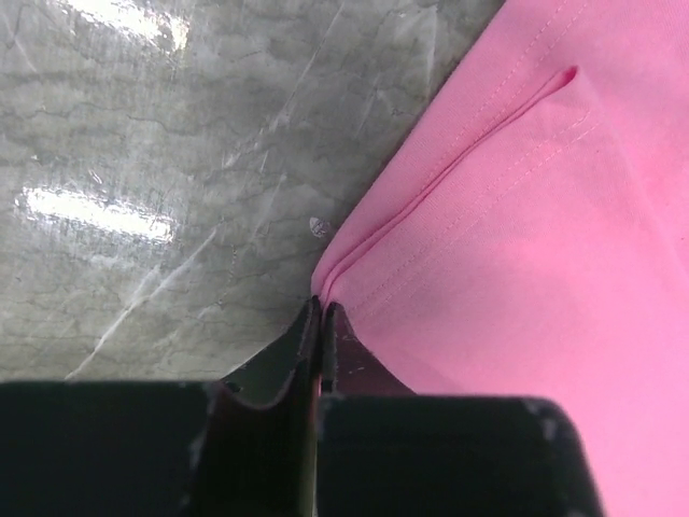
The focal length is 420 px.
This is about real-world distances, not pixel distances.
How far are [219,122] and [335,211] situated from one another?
1.79 inches

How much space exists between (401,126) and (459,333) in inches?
3.34

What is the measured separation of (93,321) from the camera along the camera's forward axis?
139 millimetres

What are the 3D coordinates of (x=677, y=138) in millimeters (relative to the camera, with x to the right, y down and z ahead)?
(122, -45, 152)

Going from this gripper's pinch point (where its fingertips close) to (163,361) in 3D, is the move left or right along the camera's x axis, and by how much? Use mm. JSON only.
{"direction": "left", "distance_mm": 59}

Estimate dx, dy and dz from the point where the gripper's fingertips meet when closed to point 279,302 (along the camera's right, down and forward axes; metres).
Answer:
(-0.017, -0.003, 0.002)

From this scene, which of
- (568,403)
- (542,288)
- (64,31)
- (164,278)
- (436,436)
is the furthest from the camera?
(568,403)

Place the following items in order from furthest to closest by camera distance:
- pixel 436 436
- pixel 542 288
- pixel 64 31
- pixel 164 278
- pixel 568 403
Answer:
1. pixel 568 403
2. pixel 542 288
3. pixel 164 278
4. pixel 64 31
5. pixel 436 436

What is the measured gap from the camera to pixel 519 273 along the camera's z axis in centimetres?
16.2

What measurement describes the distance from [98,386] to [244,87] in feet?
0.346

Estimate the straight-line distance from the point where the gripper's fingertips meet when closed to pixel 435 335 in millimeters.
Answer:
48

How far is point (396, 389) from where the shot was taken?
0.080 m

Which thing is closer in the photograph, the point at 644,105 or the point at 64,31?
the point at 64,31

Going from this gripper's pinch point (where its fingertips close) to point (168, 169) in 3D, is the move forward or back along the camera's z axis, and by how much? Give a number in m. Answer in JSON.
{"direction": "back", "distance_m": 0.024}

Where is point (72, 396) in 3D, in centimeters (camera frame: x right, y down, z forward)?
(-2.2, 1.1, 3.3)

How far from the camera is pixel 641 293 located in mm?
177

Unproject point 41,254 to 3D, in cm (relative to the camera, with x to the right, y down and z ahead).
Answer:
(-9.2, -0.2, 12.7)

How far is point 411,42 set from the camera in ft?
0.409

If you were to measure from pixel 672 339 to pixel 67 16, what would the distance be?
0.258 m

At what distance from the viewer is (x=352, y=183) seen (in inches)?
5.46

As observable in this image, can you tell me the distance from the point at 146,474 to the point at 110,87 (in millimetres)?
116

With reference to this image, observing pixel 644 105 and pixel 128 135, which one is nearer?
pixel 128 135

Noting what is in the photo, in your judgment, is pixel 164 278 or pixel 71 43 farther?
pixel 164 278

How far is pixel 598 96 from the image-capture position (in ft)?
0.458

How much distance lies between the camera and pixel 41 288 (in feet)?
0.431

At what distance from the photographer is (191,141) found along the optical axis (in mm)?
123

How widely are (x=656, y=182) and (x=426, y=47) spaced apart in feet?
0.344
